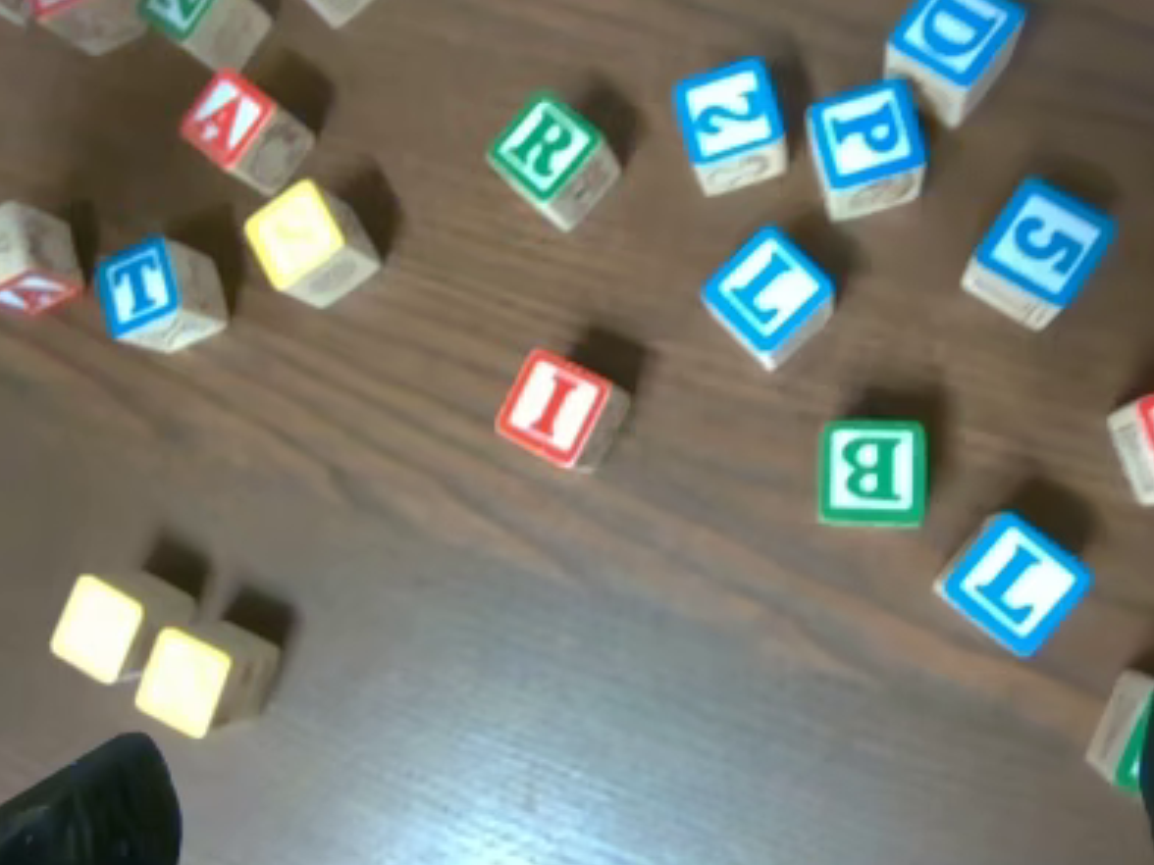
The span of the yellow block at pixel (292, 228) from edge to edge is 3.1 cm.
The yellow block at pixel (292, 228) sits 33.4 cm from the camera.
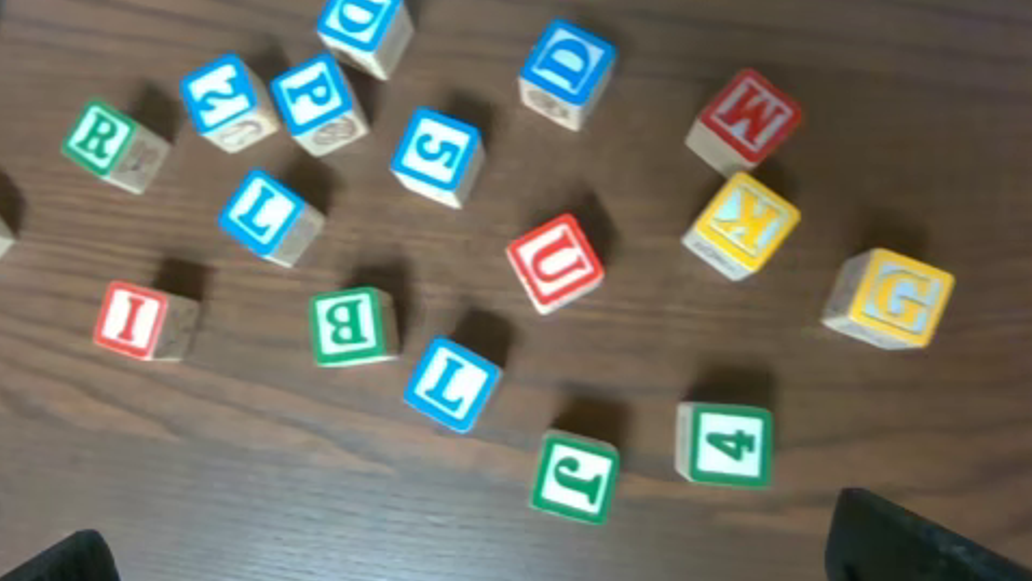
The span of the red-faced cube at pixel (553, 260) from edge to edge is 3.2 cm.
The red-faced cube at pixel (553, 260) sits 28.8 cm from the camera.
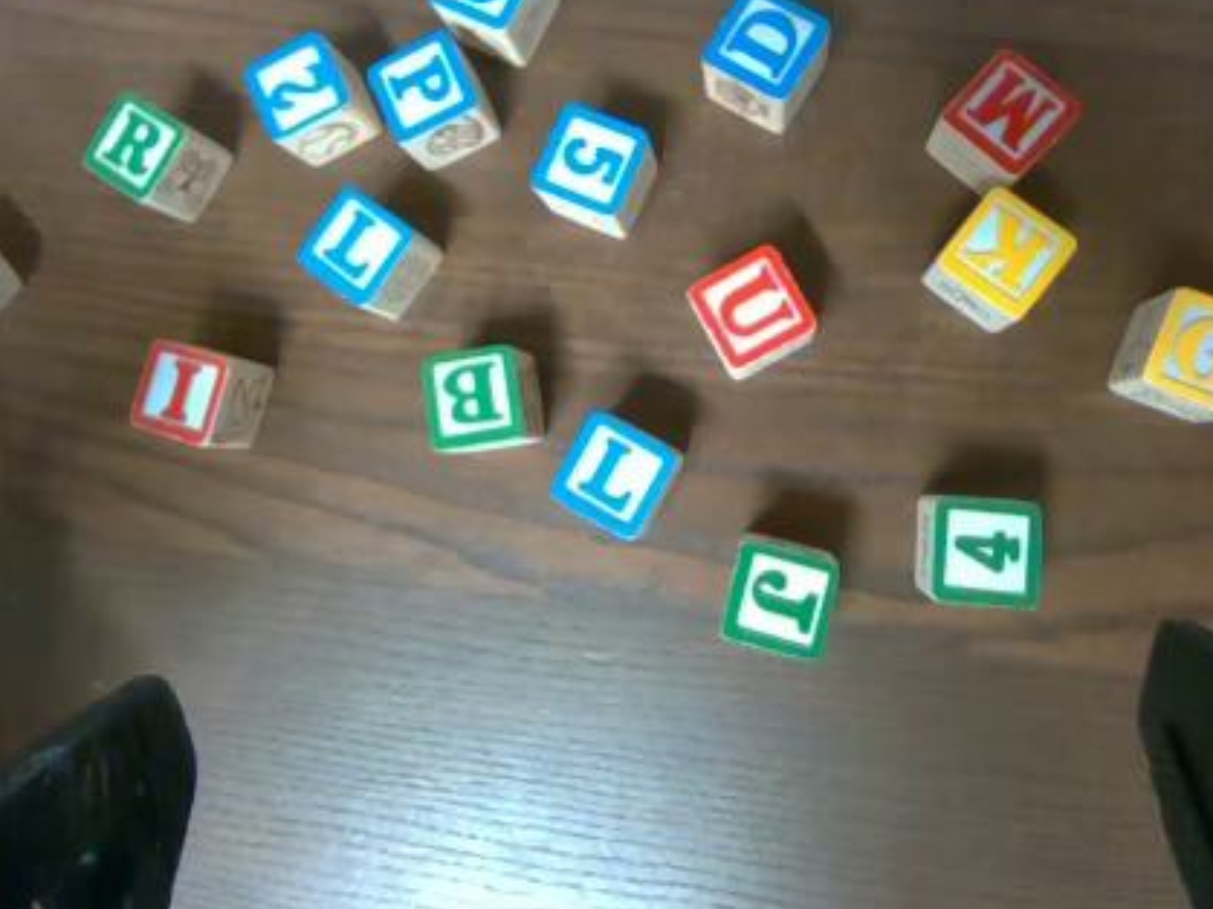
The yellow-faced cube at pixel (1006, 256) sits 27.9 cm from the camera.
